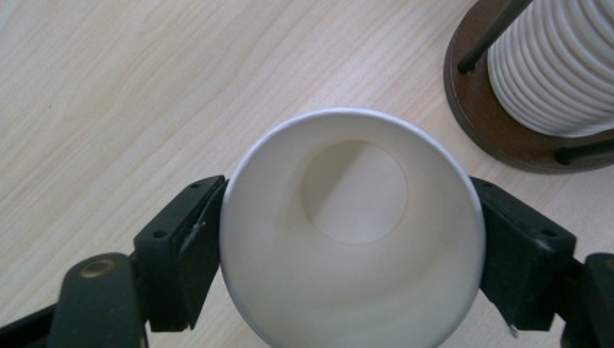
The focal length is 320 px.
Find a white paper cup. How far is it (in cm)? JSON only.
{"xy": [352, 229], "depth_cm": 11.9}
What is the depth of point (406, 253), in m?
0.096
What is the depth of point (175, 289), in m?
0.066
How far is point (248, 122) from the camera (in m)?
0.178
